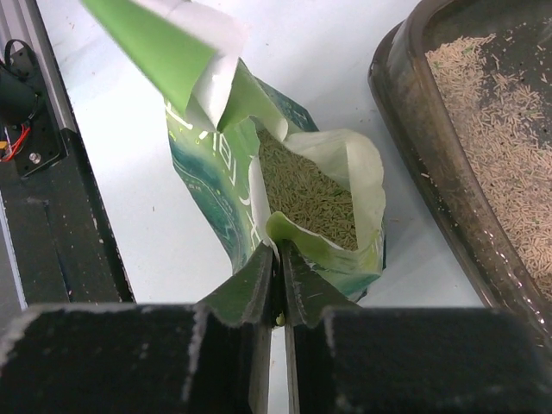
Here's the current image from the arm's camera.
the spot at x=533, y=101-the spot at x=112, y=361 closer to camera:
The spot at x=112, y=361
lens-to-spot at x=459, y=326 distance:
33 mm
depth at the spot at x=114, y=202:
421 mm
